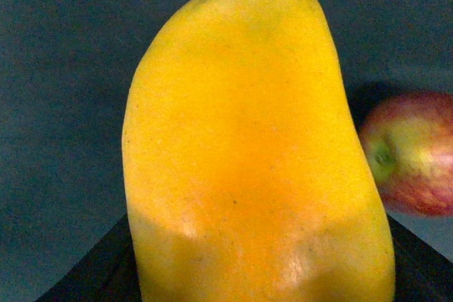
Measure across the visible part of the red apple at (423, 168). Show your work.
True size ~ 6.8 cm
Edges: (423, 92), (423, 216)
Size in the image = 216 - 92 = 124 px
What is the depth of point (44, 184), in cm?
24.9
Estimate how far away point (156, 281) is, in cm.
7.1
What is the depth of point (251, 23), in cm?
7.6
